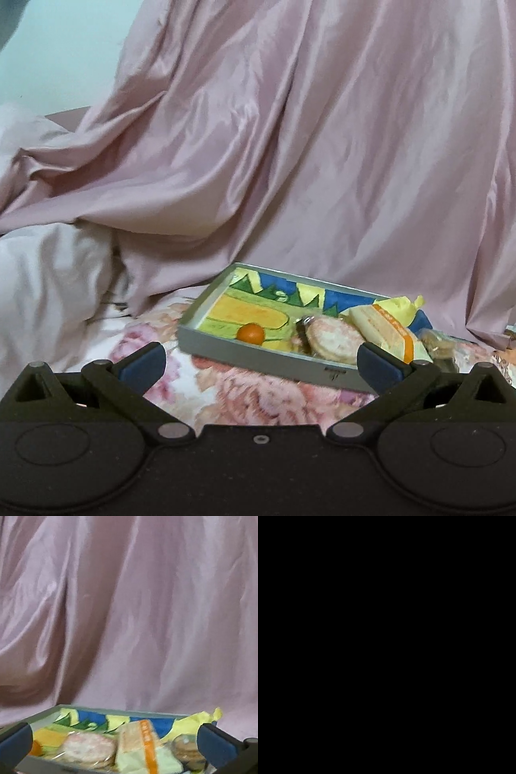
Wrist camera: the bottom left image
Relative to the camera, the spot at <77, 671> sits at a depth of 24.4 in.
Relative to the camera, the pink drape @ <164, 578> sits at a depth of 22.5 in.
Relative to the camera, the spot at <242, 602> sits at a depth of 20.3 in.
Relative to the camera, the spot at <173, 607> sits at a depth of 21.7 in.
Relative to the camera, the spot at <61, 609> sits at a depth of 21.5 in.
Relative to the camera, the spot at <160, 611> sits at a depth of 22.8 in.
